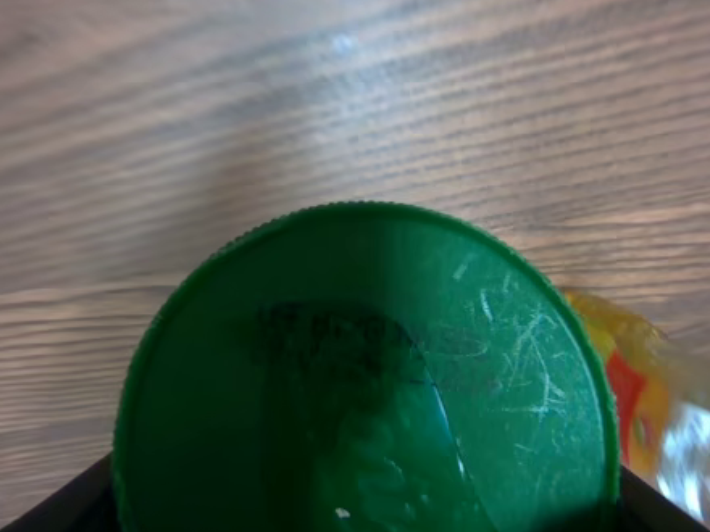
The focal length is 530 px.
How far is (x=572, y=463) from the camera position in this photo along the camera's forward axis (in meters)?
0.07

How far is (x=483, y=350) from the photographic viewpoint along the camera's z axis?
0.07 m

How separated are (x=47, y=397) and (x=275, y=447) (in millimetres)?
261

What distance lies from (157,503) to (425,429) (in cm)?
3.4

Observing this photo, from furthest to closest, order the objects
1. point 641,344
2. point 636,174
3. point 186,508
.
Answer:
point 636,174, point 641,344, point 186,508

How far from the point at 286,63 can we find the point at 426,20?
7.2 centimetres

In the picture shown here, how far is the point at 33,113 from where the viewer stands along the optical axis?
0.799 feet

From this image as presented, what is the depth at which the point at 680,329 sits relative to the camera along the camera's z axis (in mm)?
309

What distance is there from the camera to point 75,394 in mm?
275

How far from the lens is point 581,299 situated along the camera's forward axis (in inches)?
11.42

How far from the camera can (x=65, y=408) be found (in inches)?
10.85

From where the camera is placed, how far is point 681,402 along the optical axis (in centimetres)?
19.3

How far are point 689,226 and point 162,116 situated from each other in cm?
29.0

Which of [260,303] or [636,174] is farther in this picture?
[636,174]

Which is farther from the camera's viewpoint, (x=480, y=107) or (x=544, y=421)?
(x=480, y=107)

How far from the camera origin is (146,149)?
253mm

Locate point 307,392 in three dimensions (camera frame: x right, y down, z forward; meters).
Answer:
(-0.006, 0.016, 0.066)

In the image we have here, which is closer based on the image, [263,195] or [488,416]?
[488,416]

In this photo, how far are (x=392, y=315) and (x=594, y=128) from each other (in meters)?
0.26

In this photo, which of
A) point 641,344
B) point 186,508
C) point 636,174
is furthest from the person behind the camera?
point 636,174

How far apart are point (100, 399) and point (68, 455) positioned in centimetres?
3.8

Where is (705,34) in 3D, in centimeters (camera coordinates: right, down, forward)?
(18.5, -12.2, 27.2)

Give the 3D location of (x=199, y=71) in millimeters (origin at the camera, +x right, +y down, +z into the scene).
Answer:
(-73, -92, 248)
